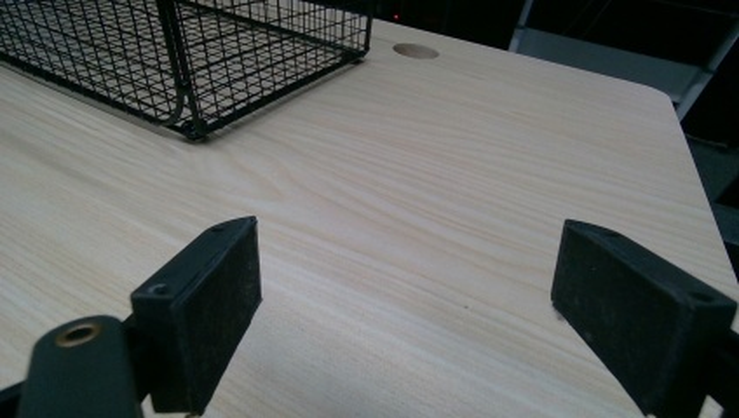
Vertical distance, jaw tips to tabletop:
0.050m
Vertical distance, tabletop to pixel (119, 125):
0.000m
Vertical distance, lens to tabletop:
0.126m
